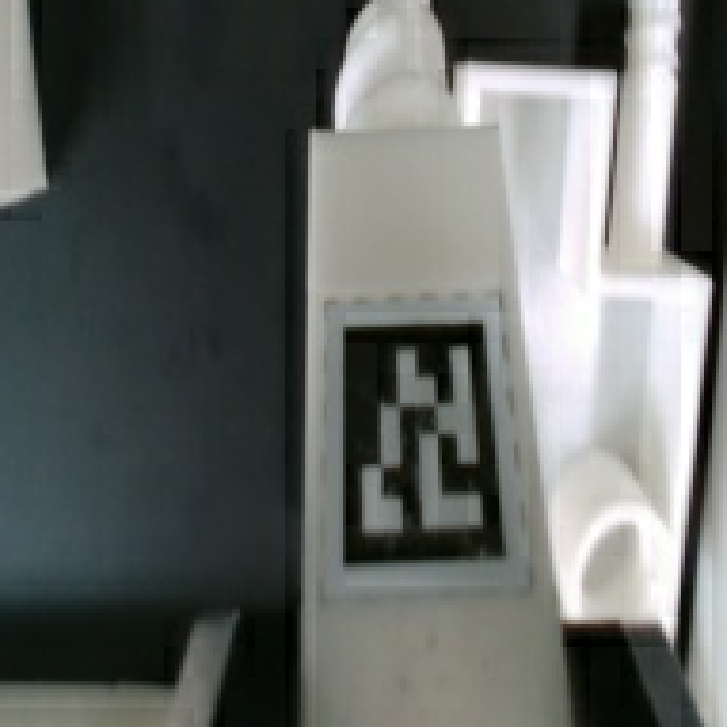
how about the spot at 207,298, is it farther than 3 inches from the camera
Yes
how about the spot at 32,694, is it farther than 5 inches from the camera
Yes
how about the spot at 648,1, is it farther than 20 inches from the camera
No
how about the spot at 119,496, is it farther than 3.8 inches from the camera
Yes
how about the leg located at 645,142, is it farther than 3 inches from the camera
Yes
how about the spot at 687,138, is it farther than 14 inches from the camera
No
